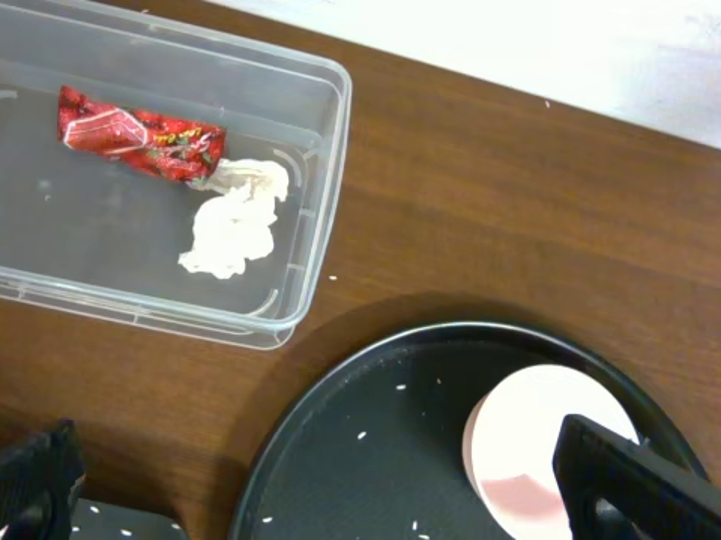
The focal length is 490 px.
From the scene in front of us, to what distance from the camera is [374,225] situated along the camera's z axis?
41.5 centimetres

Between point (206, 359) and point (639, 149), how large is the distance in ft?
1.473

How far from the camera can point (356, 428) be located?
1.176 feet

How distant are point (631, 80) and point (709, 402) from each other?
0.286m

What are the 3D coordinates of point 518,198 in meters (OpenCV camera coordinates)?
(0.141, -0.064, 0.451)

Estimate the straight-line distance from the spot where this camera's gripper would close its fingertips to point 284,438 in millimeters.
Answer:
266

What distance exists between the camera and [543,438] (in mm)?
345

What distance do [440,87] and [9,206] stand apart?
1.272 ft

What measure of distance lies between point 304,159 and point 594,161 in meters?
0.278

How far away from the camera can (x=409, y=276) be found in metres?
0.407

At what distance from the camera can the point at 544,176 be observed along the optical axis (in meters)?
0.464

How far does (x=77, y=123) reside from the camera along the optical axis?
0.368 m

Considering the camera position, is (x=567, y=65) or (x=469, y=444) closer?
(x=469, y=444)

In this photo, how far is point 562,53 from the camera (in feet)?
1.432

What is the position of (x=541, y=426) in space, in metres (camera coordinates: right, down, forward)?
(0.124, 0.108, 0.345)

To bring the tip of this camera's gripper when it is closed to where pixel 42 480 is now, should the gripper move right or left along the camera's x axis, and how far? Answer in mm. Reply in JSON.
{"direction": "left", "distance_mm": 46}

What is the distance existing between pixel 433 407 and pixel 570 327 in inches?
5.54

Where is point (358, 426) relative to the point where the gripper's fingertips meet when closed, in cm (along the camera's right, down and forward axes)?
(0.6, 8.2, 26.4)

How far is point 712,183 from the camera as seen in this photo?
49.8 cm

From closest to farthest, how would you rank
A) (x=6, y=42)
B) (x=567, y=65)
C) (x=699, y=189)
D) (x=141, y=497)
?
(x=141, y=497), (x=6, y=42), (x=567, y=65), (x=699, y=189)

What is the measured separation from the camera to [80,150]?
0.379 meters

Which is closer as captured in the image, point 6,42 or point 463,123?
point 6,42

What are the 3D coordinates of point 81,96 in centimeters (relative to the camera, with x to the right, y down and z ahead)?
(-22.7, -14.1, 37.8)

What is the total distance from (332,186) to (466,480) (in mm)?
236

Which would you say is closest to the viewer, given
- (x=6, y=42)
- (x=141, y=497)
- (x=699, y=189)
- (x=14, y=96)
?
(x=141, y=497)

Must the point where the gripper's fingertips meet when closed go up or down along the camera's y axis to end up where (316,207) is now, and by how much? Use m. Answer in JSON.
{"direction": "up", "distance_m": 0.085}

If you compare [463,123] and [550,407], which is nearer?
[550,407]
